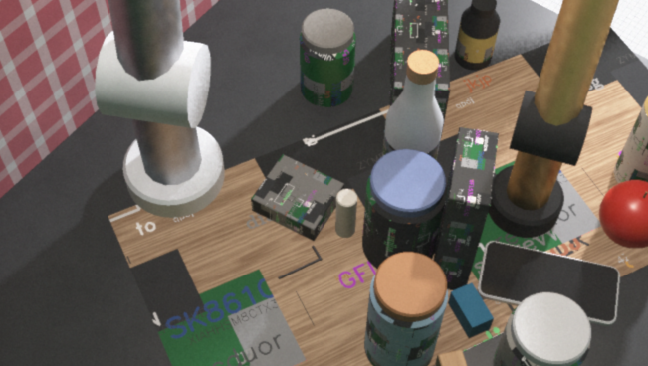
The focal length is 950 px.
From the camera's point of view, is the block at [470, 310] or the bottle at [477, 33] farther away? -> Farther: the bottle
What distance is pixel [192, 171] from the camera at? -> It's 1.074 meters away.
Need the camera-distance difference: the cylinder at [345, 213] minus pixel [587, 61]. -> Roughly 0.138 meters.
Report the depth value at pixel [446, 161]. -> Its depth is about 1.138 meters.
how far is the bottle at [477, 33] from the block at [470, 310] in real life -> About 0.358 meters apart.
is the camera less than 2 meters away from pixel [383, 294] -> Yes.
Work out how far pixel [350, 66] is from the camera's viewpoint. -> 1.134 meters, roughly.
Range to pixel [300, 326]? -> It's about 1.019 meters away.
